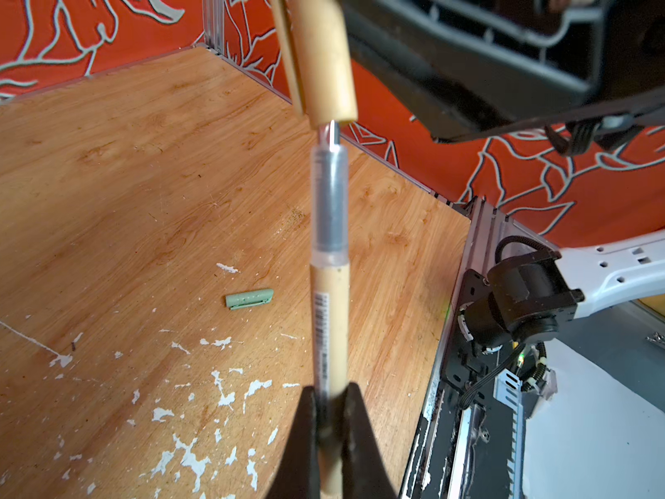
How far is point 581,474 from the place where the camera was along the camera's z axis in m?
0.365

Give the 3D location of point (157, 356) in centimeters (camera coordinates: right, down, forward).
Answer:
(-18.4, 10.5, 29.2)

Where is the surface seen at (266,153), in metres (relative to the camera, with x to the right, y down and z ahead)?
(-0.121, -0.164, 0.503)

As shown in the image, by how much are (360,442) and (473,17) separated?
10.3 centimetres

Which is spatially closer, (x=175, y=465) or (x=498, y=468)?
(x=175, y=465)

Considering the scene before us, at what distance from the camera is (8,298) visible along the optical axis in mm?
279

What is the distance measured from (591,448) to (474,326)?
0.678 feet

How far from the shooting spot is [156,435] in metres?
0.261

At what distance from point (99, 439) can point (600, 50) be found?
386 millimetres

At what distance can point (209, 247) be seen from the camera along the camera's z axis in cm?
37.5

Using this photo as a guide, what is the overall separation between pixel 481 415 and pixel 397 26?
16.69 inches

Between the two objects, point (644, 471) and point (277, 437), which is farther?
point (644, 471)

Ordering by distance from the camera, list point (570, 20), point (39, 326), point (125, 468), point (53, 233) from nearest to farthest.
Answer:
point (570, 20)
point (125, 468)
point (39, 326)
point (53, 233)

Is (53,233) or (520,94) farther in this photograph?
(53,233)

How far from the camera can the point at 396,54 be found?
0.084 meters

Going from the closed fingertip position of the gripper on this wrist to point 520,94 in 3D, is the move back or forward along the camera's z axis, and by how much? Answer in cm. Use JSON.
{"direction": "back", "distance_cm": 1.7}

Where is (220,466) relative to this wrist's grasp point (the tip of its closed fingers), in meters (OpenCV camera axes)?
(-0.102, 0.141, 0.168)

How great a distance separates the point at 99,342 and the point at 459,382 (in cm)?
42.4

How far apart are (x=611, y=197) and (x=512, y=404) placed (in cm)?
41.3

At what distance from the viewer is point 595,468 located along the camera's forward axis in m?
0.376

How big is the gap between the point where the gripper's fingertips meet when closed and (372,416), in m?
0.269

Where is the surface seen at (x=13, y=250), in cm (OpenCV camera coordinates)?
(-35.4, 0.1, 30.2)

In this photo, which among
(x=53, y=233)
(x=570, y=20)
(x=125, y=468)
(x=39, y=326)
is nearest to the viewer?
(x=570, y=20)

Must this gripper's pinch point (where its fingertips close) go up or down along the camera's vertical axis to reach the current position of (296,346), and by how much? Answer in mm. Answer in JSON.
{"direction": "down", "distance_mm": 61}

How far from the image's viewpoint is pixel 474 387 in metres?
0.372

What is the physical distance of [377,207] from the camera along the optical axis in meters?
0.514

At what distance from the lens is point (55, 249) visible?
0.315 metres
